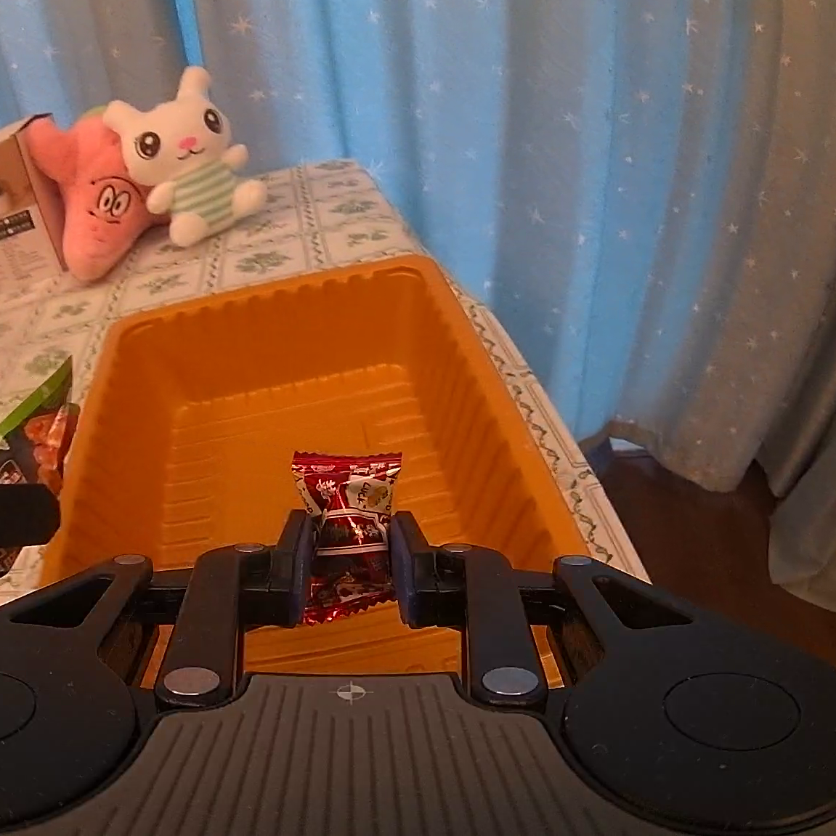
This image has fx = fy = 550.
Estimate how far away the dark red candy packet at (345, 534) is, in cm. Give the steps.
Real size: about 4.3 cm
Edges: (345, 616), (346, 456)
Apparent size = sqrt((346 - 345)^2 + (616 - 456)^2) = 160 px
Distance from the camera = focal length * real size / apparent size = 550 * 4.3 / 160 = 14.8 cm
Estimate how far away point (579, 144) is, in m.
0.668
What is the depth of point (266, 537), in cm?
28.1
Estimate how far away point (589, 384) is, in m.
1.034
